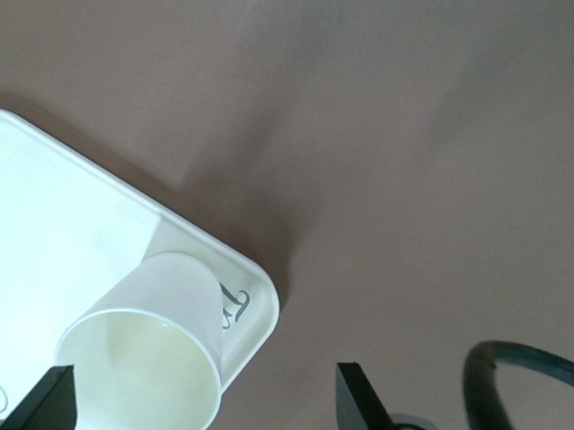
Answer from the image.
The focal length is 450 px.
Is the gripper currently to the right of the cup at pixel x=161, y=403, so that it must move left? yes
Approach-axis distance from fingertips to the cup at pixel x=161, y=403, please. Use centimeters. ~4.8 centimeters
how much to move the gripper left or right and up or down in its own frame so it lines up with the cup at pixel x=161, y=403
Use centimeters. 2.5 centimeters left, 4.1 centimeters down
